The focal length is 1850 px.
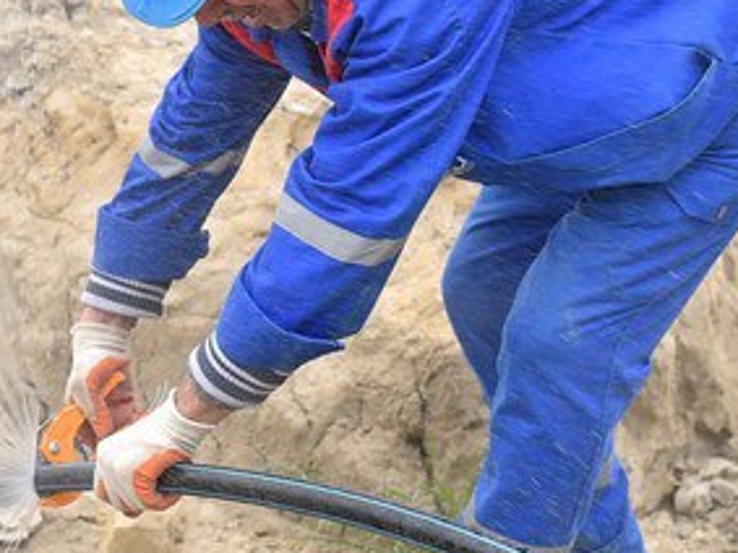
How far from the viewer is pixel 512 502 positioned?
3401 millimetres

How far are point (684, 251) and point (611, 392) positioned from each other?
0.28 metres

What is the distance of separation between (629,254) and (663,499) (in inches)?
61.9

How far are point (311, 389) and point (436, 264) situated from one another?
461 millimetres

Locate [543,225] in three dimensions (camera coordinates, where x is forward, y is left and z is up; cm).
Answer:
(361, -33, 10)

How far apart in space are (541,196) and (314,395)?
983 millimetres

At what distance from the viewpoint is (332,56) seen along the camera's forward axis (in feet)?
9.43

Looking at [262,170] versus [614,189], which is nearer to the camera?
[614,189]

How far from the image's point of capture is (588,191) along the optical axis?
3.27m

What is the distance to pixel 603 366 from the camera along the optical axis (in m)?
3.28

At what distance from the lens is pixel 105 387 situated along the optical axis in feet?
11.0

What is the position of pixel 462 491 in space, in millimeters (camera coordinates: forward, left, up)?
(4304, -208, -485)

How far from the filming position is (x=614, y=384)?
10.9 feet

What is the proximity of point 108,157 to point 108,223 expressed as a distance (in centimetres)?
127

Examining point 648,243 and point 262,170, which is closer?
point 648,243

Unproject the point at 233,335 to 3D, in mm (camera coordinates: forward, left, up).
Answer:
(2841, 208, -89)

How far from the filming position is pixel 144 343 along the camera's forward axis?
443cm

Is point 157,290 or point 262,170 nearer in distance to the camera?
point 157,290

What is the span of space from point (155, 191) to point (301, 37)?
1.56 feet

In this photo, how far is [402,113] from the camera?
8.99 feet

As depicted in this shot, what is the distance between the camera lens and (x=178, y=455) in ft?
9.88
